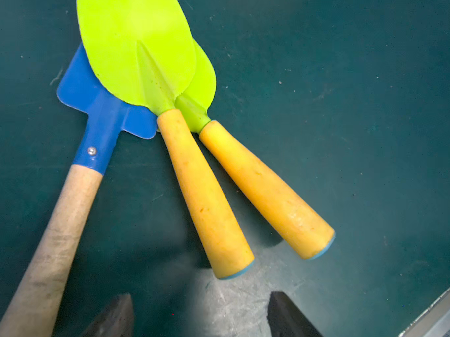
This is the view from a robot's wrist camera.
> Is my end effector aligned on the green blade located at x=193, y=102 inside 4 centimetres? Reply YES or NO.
NO.
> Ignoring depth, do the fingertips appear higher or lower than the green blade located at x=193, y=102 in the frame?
Lower.
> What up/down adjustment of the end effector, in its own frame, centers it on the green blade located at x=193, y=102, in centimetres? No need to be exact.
Up by 6 centimetres.
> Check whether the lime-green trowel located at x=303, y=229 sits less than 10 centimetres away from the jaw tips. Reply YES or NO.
YES.
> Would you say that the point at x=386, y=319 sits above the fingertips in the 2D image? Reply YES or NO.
NO.
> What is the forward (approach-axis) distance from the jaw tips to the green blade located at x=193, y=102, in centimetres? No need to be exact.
9 centimetres.
